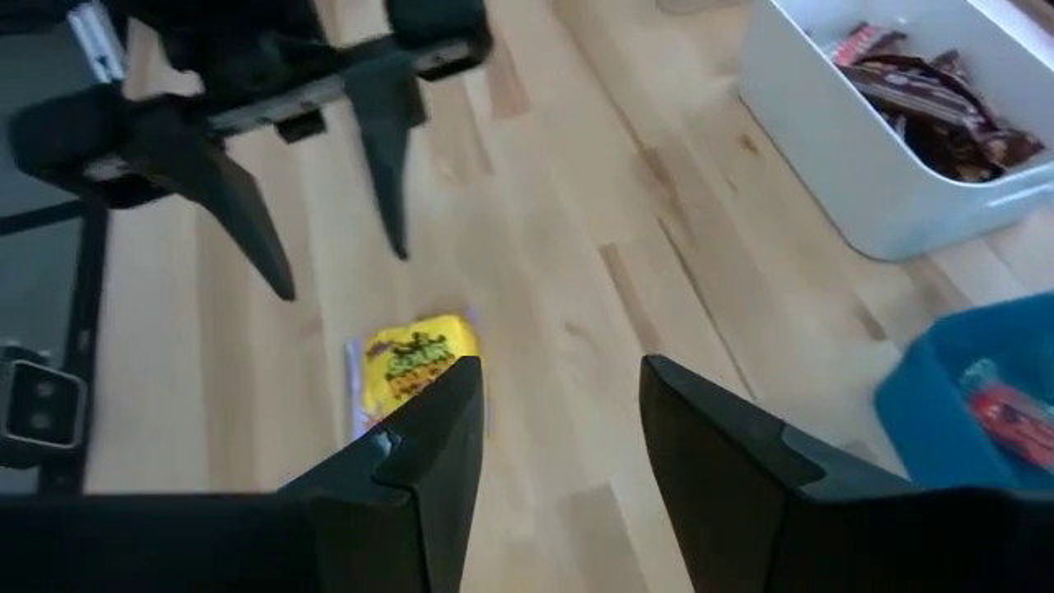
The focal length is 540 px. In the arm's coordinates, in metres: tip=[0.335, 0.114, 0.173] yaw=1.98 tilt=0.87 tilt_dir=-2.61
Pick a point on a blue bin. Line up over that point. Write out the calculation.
Blue bin: pixel (1000, 331)
Spot straight below the gripper: (594, 503)
Error right in the image ~ 0.202 m
Error up in the image ~ 0.074 m
Image right, in the arm's axes = (cos(yaw), sin(yaw)) = (cos(1.98), sin(1.98)) = (-0.398, 0.917)
Image up, in the arm's axes = (-sin(yaw), cos(yaw)) = (-0.917, -0.398)
Move = error right * image right + error up * image up = 0.202 * (-0.398, 0.917) + 0.074 * (-0.917, -0.398) = (-0.148, 0.156) m
New position = tip + move = (0.335, 0.114) + (-0.148, 0.156) = (0.187, 0.270) m
Length of the move = sqrt((-0.148)**2 + 0.156**2) = 0.215 m
Lined up already (within 0.02 m)? 0.215 >= 0.02, so no
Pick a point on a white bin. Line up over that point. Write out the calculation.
White bin: pixel (901, 211)
Spot straight below the gripper: (594, 503)
Error right in the image ~ 0.168 m
Error up in the image ~ 0.135 m
Image right, in the arm's axes = (cos(yaw), sin(yaw)) = (cos(1.98), sin(1.98)) = (-0.398, 0.917)
Image up, in the arm's axes = (-sin(yaw), cos(yaw)) = (-0.917, -0.398)
Move = error right * image right + error up * image up = 0.168 * (-0.398, 0.917) + 0.135 * (-0.917, -0.398) = (-0.191, 0.100) m
New position = tip + move = (0.335, 0.114) + (-0.191, 0.100) = (0.144, 0.214) m
Length of the move = sqrt((-0.191)**2 + 0.100**2) = 0.216 m
Lined up already (within 0.02 m)? 0.216 >= 0.02, so no
